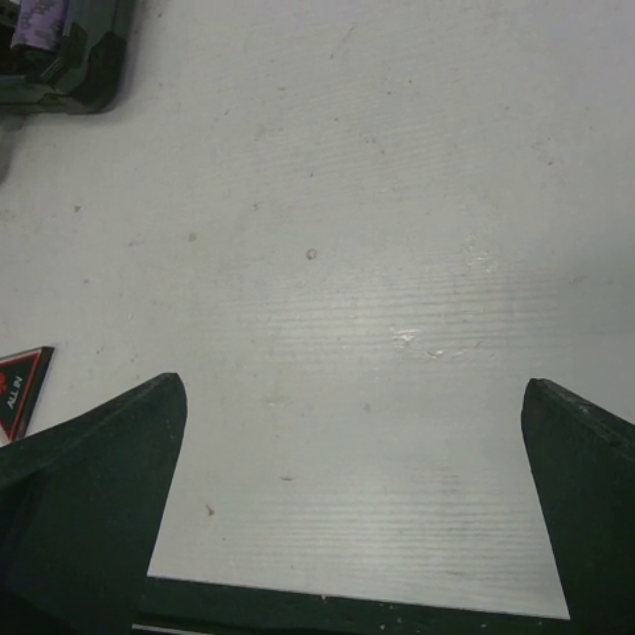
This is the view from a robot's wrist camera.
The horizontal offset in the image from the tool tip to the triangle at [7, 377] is 226 mm to the left.
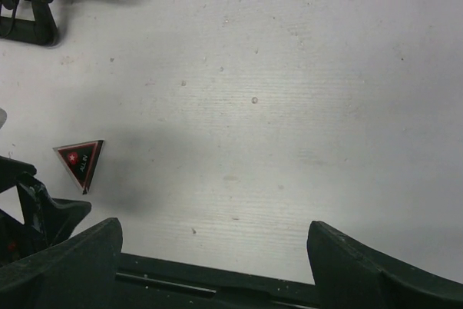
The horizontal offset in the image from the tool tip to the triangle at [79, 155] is 164 mm to the left.
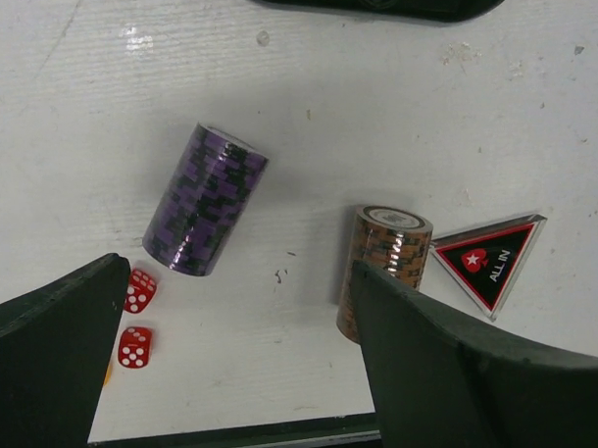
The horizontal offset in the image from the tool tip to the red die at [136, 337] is 61 mm to the left.
